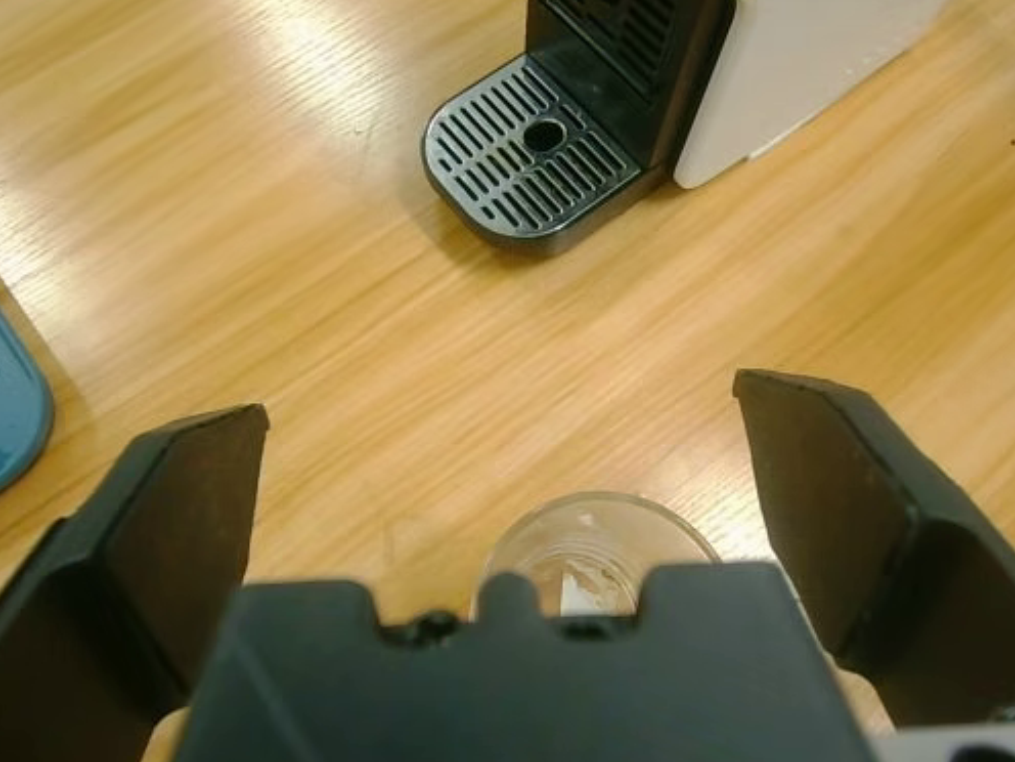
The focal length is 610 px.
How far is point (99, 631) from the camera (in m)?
0.07
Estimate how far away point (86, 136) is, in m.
0.30
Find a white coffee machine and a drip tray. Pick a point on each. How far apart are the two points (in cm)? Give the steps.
White coffee machine: pixel (686, 41), depth ≈ 20.8 cm
Drip tray: pixel (522, 160), depth ≈ 26.7 cm
Difference in the image plane ≈ 5.5 cm
Depth difference = 26.7 - 20.8 = 5.9 cm
Total distance = √(difference in the image plane² + depth difference²) = √(5.5² + 5.9²) = 8.1 cm
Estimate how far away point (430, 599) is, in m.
0.24
